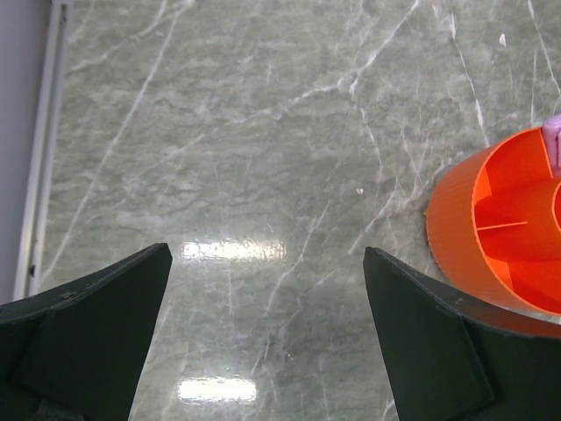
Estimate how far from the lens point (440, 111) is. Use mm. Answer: 378mm.
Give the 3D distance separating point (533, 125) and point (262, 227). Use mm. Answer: 321mm.
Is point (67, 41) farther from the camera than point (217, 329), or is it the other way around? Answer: Point (67, 41).
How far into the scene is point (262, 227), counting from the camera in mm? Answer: 352mm.
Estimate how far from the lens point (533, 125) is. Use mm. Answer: 378mm.
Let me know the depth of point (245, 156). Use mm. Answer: 364mm.
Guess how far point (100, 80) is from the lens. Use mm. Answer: 376mm.
